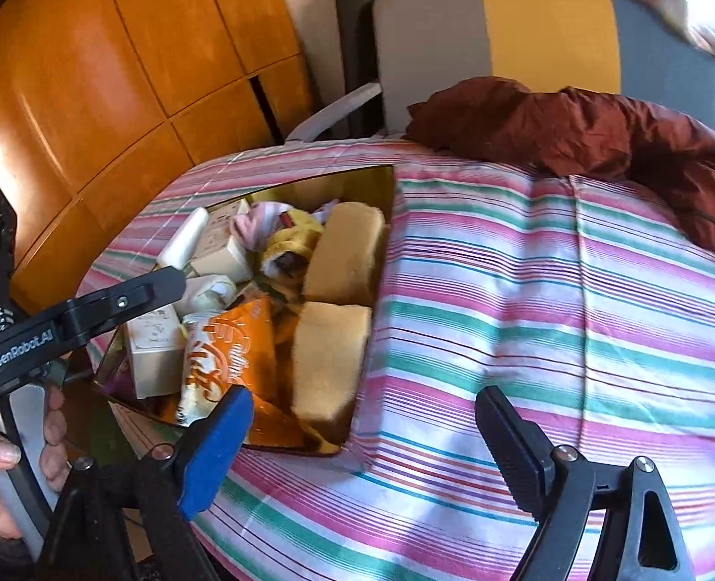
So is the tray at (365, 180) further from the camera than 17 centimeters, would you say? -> Yes
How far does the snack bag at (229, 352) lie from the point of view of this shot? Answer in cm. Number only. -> 17.4
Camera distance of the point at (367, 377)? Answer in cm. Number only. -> 15.2
